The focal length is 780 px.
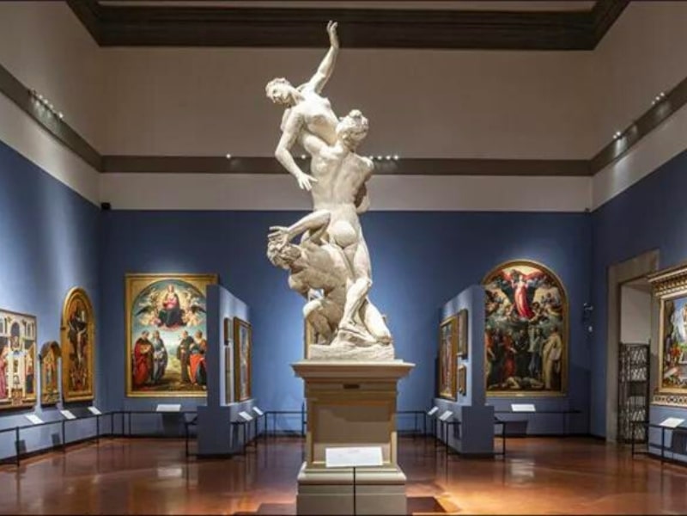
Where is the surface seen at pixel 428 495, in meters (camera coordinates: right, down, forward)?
(1.15, 3.19, 10.43)

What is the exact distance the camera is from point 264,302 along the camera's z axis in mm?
20719

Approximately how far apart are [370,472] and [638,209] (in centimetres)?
1118

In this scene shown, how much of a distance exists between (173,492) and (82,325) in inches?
365

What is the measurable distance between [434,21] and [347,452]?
15.4 metres

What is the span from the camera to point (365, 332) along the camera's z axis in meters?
9.25

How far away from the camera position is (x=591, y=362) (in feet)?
66.6

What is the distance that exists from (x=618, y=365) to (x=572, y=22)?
9.25 m

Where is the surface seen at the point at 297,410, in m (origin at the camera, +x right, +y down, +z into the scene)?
(-1.21, 4.00, 20.34)

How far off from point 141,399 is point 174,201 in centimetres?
528

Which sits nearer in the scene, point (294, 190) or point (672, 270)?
point (672, 270)

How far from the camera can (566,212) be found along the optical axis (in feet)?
68.6

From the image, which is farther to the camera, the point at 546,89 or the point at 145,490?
the point at 546,89

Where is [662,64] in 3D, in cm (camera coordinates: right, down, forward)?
(673, -409, 1636)

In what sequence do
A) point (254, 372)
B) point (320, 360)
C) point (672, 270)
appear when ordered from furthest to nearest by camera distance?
1. point (254, 372)
2. point (672, 270)
3. point (320, 360)

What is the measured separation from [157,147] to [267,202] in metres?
3.35

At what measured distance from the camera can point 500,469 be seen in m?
13.4

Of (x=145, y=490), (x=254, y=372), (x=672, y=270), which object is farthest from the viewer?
(x=254, y=372)

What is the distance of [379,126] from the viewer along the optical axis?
2114cm

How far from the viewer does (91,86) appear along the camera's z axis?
2028cm

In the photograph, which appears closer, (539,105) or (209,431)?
(209,431)

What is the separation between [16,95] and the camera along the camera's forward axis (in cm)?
1549

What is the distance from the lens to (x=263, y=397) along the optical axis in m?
20.5
